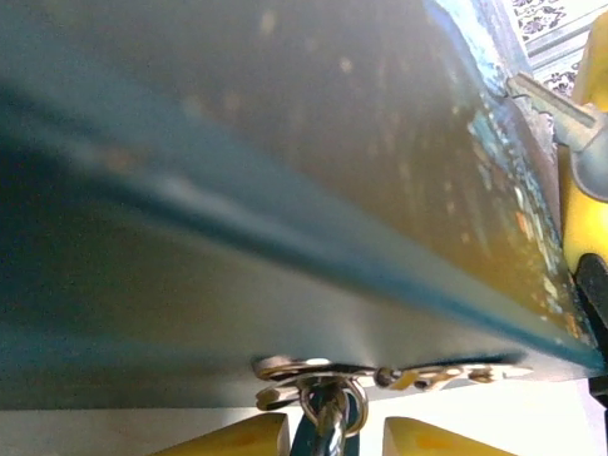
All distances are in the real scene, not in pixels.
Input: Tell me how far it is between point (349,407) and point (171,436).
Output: 4.2 centimetres
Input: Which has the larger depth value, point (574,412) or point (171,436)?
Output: Point (574,412)
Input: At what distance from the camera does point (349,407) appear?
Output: 7.5 centimetres
